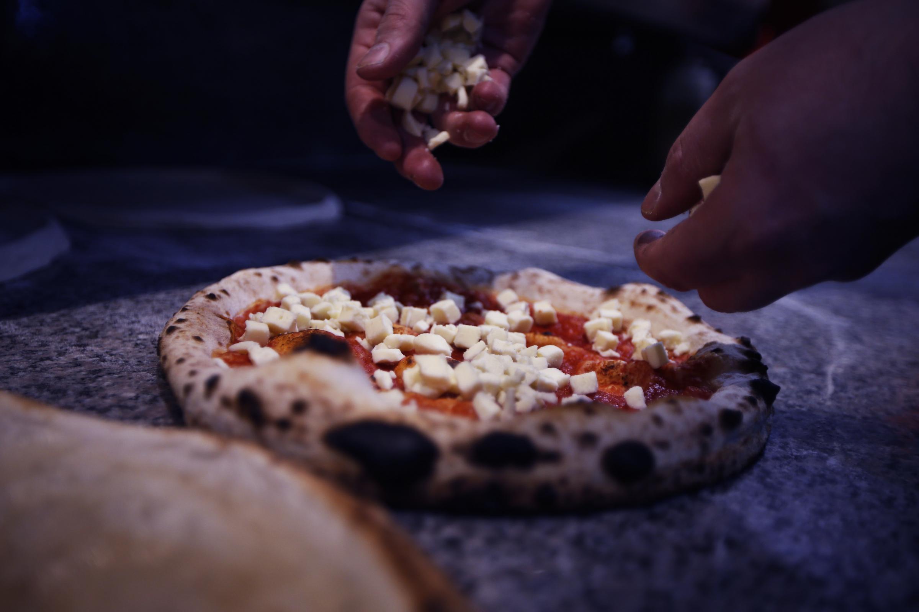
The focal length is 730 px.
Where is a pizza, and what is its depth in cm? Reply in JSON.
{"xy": [471, 384], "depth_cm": 33.3}
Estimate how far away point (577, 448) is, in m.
0.292
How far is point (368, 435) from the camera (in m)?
0.275
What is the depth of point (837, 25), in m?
0.292
